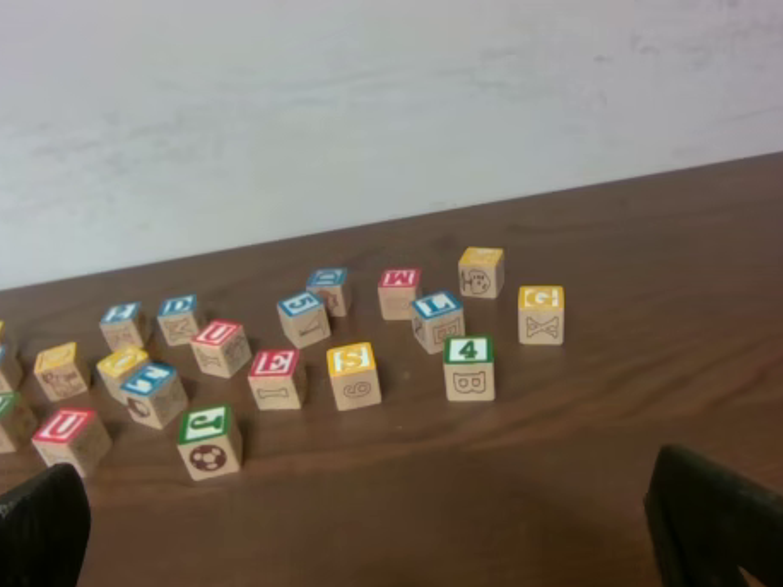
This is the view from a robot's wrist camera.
From where this photo was taken, how far away is the red-faced cube seen at x=279, y=382 in inches? A rough figure will do.
14 inches
How wide does the hand have to open to take the green-faced cube seen at x=469, y=349 in inches? A rough figure will do.
1 inch
check: width of the red-faced cube seen at x=279, y=382 < 3 inches? Answer yes or no.
yes
